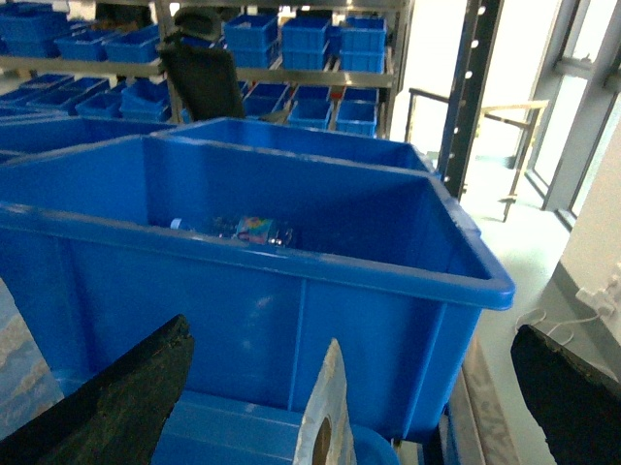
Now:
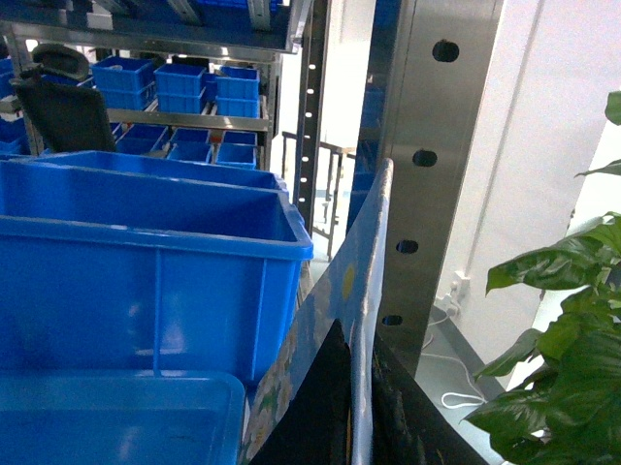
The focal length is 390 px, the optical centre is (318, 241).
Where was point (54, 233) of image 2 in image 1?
[187, 253]
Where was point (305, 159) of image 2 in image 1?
[457, 130]
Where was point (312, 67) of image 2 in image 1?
[481, 11]
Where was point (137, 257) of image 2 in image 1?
[279, 285]
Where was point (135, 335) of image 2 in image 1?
[270, 370]
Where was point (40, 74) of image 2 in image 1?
[180, 37]
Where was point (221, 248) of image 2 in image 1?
[387, 285]
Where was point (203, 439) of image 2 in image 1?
out of view
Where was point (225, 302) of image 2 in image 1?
[381, 347]
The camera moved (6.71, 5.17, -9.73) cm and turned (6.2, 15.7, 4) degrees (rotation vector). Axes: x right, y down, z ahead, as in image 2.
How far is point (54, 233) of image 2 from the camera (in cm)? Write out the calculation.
Match in image 1: (187, 253)
Lens distortion: small
With the camera's turn undone = (187, 253) rotated by (-6.2, -15.7, -4) degrees = (53, 316)
Parallax in y = 316 − 233 = 83 px
Pixels from centre = 316 − 241 = 75 px
Depth = (focal length × move down − pixels from centre × move ahead) / parallax = (390 × 5.17 − 75 × (-9.73)) / 83 = (2016.3 − (-729.75)) / 83 = 2746.05 / 83 = 33.1 cm
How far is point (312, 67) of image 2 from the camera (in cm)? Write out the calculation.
Match in image 1: (481, 11)
Lens distortion: small
With the camera's turn undone = (481, 11) rotated by (-6.2, -15.7, -4) degrees = (348, 71)
Parallax in x = 348 − 312 = 36 px
Pixels from centre = 348 − 318 = 30 px
Depth = (focal length × move right − pixels from centre × move ahead) / parallax = (390 × 6.71 − 30 × (-9.73)) / 36 = (2616.9 − (-291.9)) / 36 = 2908.8 / 36 = 80.8 cm
